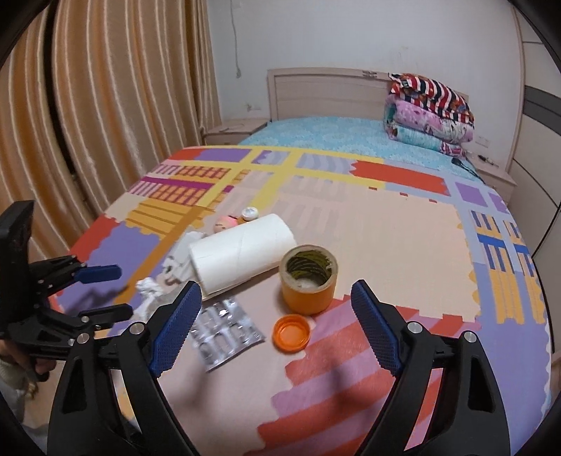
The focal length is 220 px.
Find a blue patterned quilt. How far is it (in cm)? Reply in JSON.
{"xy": [363, 136], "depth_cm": 124.3}
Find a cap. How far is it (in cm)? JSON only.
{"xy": [291, 330], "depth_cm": 16.4}
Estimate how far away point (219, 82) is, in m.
1.792
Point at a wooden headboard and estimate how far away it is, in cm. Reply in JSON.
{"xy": [298, 92], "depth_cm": 164.2}
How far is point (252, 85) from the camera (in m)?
1.748
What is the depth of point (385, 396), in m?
0.112
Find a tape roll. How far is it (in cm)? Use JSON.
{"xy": [306, 268], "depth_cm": 19.8}
